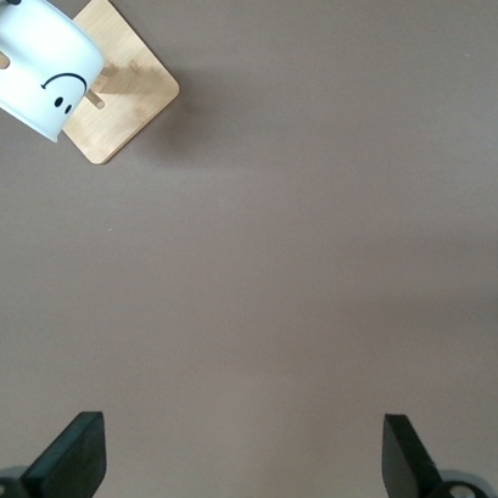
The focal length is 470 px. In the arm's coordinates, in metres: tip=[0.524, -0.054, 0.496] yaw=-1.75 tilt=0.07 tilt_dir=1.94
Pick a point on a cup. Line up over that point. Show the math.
Cup: pixel (23, 71)
Spot straight below the gripper: (287, 260)
Offset right in the picture: about -0.190 m
Offset up in the picture: about 0.187 m
Picture right, in the arm's axes = (cos(yaw), sin(yaw)) = (cos(-1.75), sin(-1.75)) = (-0.178, -0.984)
Picture up, in the arm's axes = (-sin(yaw), cos(yaw)) = (0.984, -0.178)
Move = offset right * picture right + offset up * picture up = -0.190 * (-0.178, -0.984) + 0.187 * (0.984, -0.178) = (0.218, 0.154) m
Target = tip + move = (0.524, -0.054) + (0.218, 0.154) = (0.742, 0.100) m
Length of the move = sqrt(0.218^2 + 0.154^2) = 0.267 m
Lined up already (within 0.02 m)? 0.267 >= 0.02, so no
